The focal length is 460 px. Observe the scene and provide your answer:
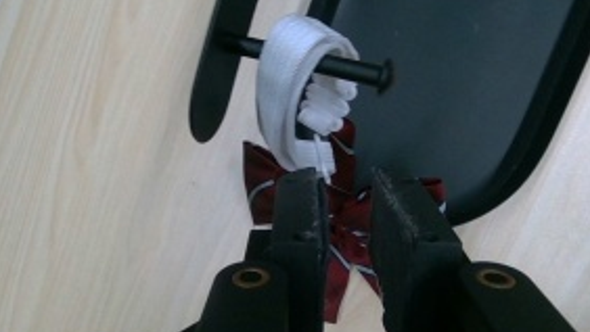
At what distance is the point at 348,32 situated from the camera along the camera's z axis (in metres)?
0.290

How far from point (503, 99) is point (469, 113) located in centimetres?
2.1

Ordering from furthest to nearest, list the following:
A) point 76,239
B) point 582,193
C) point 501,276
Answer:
point 76,239
point 582,193
point 501,276

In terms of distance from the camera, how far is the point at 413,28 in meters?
0.282

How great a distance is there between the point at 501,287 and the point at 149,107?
299mm

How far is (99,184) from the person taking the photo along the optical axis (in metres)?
0.338

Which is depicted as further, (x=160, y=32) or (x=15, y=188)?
(x=15, y=188)

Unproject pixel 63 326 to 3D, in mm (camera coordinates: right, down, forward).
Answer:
(-178, 124, 349)

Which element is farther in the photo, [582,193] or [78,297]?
[78,297]

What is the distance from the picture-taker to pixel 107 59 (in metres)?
0.333

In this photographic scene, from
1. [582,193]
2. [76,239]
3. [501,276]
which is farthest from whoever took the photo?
[76,239]

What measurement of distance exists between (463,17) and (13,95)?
1.081ft

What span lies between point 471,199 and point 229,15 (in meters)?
0.217

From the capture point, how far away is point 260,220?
304mm

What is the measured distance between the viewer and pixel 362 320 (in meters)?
0.297

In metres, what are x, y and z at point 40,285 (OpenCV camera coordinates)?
(-0.197, 0.092, 0.352)

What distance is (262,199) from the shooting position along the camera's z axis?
11.82 inches

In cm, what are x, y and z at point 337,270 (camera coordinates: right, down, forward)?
(2.8, 6.8, 29.3)

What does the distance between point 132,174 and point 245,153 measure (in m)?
0.092

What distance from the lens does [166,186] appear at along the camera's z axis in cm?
32.6

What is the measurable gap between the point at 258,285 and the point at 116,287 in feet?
1.004

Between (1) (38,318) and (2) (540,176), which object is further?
(1) (38,318)

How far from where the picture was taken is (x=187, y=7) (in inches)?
12.54
